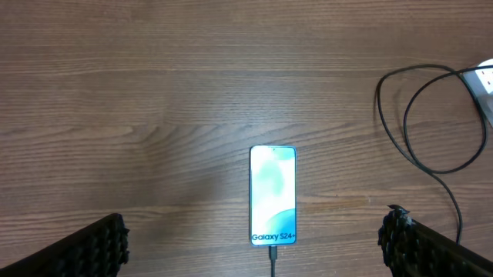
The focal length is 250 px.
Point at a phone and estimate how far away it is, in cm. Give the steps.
Pixel: (273, 158)
Endpoints: (273, 145), (273, 245)
Span in the image = 245 − 145 = 100 px
Actual span ≈ 15.8 cm
Depth = focal length × actual span ÷ span in the image = 250 × 15.8 ÷ 100 = 39.5 cm
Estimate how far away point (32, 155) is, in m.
0.360
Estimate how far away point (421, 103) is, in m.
0.472
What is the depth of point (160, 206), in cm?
38.2
